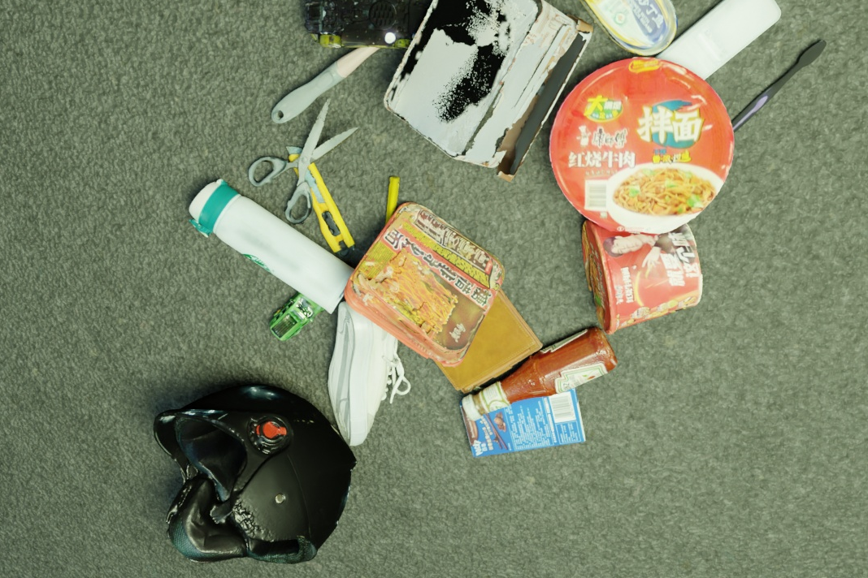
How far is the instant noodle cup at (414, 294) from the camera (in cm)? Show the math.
Edges: (371, 244), (482, 321)
Real size across the view ~ 16.5 cm
Size in pixels = sqrt((482 - 371)**2 + (321 - 244)**2) = 135 px
Focal length ~ 750 px
Distance = focal length * real size / size in pixels = 750 * 16.5 / 135 = 91.7 cm
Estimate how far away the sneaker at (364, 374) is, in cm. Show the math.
Edges: (340, 302), (374, 420)
Real size across the view ~ 16.4 cm
Size in pixels = sqrt((374 - 340)**2 + (420 - 302)**2) = 123 px
Distance = focal length * real size / size in pixels = 750 * 16.4 / 123 = 100.0 cm
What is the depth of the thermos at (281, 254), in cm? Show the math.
Edges: (195, 195), (342, 295)
Real size across the view ~ 22.9 cm
Size in pixels = sqrt((342 - 195)**2 + (295 - 195)**2) = 178 px
Distance = focal length * real size / size in pixels = 750 * 22.9 / 178 = 96.5 cm
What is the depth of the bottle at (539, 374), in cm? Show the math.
Edges: (463, 412), (609, 343)
Real size across the view ~ 21.0 cm
Size in pixels = sqrt((609 - 463)**2 + (412 - 343)**2) = 161 px
Distance = focal length * real size / size in pixels = 750 * 21.0 / 161 = 97.8 cm
